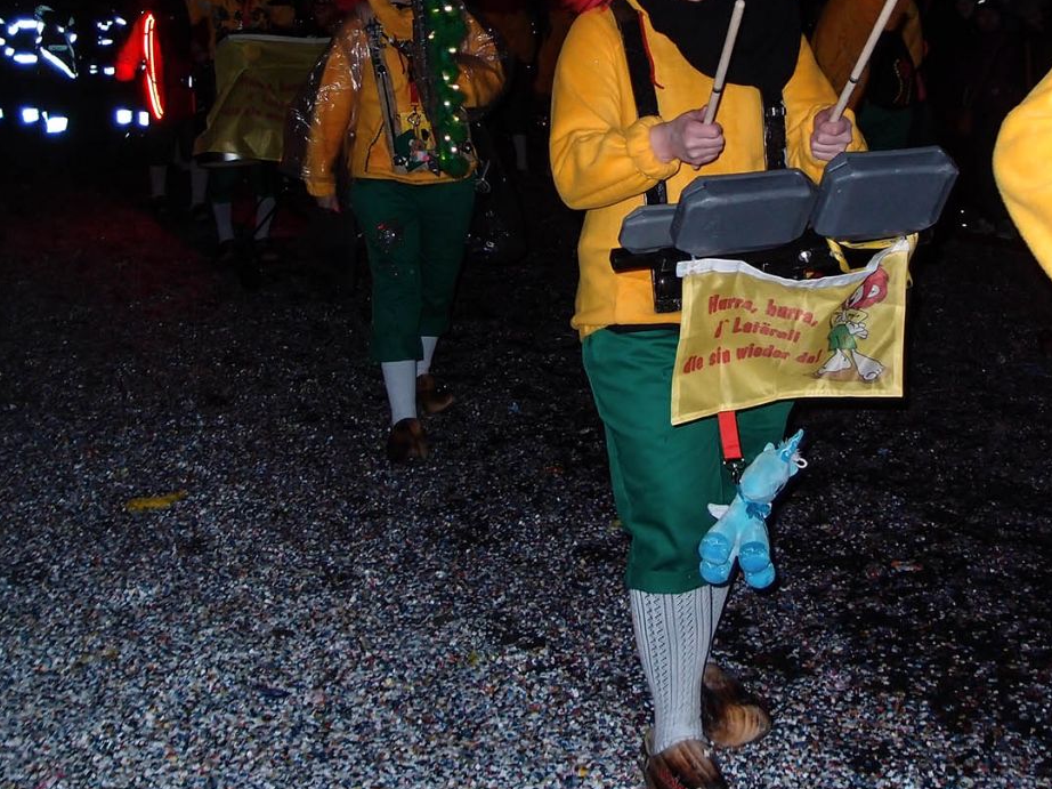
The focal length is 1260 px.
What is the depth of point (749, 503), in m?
2.461
